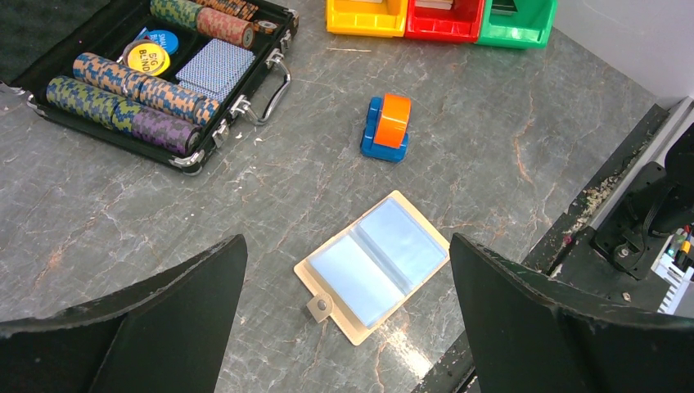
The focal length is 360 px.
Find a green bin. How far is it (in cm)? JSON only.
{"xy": [519, 30], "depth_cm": 55.9}
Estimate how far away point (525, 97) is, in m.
0.557
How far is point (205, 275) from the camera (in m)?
0.106
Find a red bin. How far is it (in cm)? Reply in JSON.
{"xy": [452, 24], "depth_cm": 54.6}
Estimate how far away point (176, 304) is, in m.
0.089
